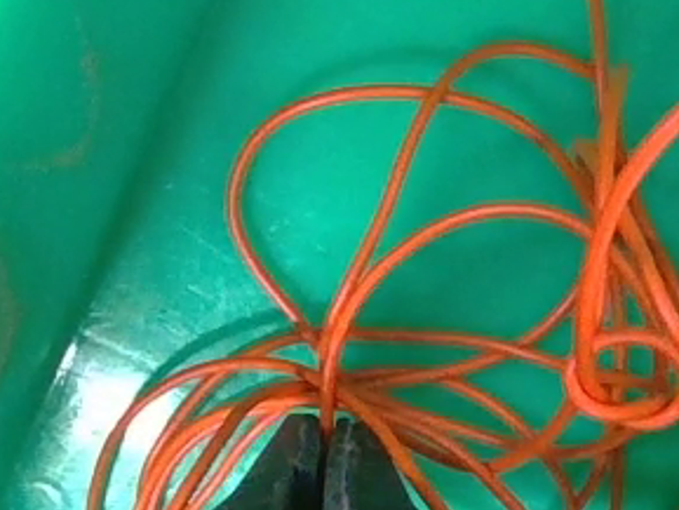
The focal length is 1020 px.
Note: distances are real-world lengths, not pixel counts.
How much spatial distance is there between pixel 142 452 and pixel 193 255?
3.4cm

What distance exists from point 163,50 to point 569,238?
64 mm

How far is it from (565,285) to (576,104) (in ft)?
0.088

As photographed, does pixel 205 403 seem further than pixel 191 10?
Yes

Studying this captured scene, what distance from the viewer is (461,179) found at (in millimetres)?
150

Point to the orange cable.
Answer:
[630,365]

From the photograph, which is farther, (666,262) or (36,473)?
(36,473)

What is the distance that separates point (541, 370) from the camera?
0.155m

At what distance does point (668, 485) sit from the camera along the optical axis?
0.157m

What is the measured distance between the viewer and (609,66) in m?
0.143

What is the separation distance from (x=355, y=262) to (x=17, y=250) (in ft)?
0.190

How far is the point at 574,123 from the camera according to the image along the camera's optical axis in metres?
0.146

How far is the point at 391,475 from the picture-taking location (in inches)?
4.49

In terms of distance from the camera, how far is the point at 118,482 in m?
0.166

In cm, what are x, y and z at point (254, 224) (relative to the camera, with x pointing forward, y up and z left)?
(15.3, 0.4, 1.2)

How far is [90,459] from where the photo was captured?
0.544ft

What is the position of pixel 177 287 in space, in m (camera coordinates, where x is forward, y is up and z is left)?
(0.157, -0.005, 0.025)
